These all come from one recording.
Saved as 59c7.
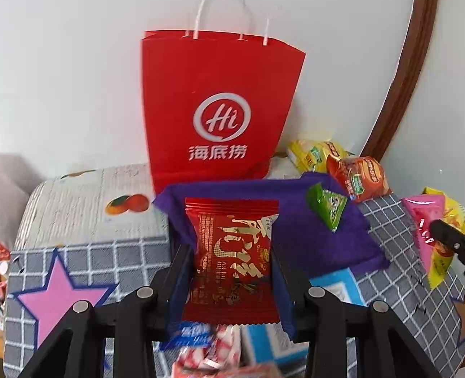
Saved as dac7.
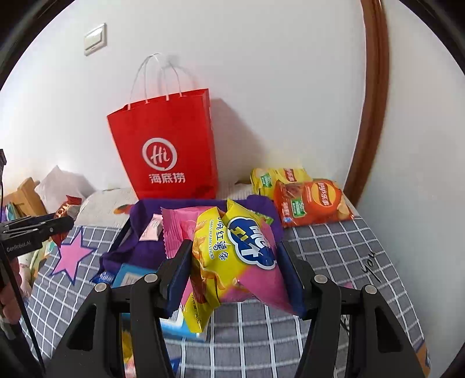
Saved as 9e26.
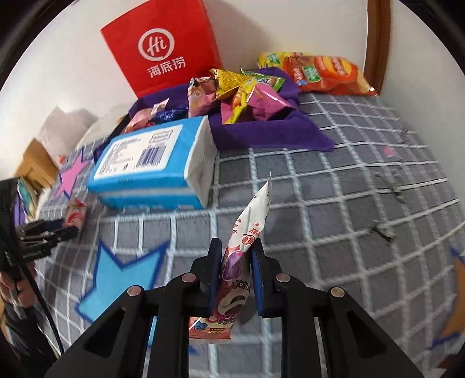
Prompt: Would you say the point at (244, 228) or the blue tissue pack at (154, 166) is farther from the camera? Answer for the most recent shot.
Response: blue tissue pack at (154, 166)

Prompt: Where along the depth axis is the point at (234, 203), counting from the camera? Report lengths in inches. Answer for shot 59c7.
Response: 4.9

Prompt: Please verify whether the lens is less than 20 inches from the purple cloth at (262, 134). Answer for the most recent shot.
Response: yes

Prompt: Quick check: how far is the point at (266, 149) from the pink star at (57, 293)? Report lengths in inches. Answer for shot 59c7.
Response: 16.5

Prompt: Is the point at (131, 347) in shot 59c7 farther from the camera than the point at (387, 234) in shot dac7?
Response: no

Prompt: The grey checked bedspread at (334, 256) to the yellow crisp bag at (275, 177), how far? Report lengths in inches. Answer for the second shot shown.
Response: 9.6

